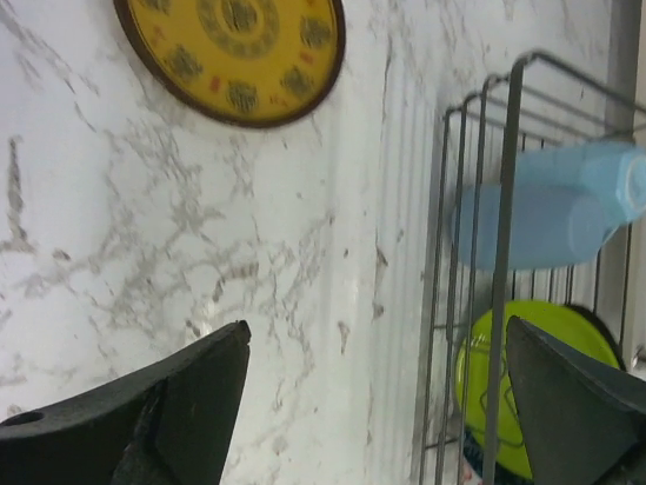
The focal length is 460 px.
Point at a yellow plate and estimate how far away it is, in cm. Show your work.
Location: (252, 58)
Edge pixels: (141, 58), (341, 58)
Size in the image = 341 − 141 = 200 px
Real size ≈ 13.5 cm
Depth = focal length × real size / size in the image = 460 × 13.5 / 200 = 31.1 cm
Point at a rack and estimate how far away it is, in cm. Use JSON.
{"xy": [537, 111], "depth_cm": 50.4}
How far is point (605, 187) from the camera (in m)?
0.367
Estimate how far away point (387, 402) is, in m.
0.408
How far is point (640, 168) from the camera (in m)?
0.374
